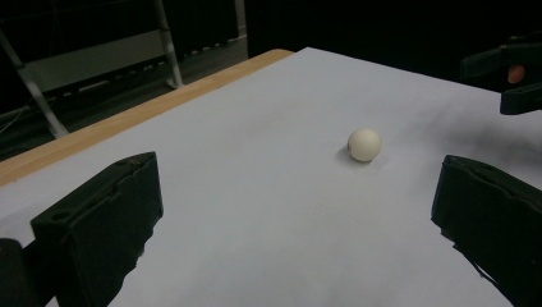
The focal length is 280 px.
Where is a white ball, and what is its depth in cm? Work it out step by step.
Location: (363, 140)
Opposite edges: (352, 156), (375, 133)
Apparent size = √((375 - 352)² + (156 - 133)²) = 33 px
Physical size ≈ 3.8 cm
Distance = focal length · physical size / apparent size = 280 · 3.8 / 33 = 32.2 cm
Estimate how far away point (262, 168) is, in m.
0.34
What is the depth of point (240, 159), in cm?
35.2
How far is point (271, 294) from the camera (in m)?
0.22
